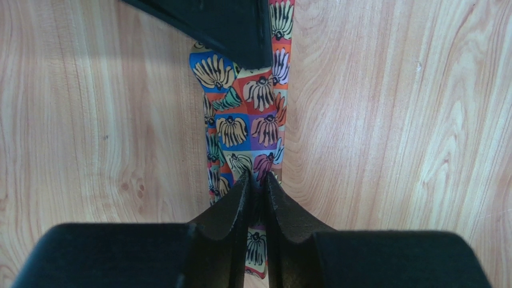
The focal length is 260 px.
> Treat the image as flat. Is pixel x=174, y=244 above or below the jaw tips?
Below.
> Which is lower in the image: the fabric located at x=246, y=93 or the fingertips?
The fingertips.
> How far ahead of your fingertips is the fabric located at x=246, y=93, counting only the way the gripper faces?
20 mm.
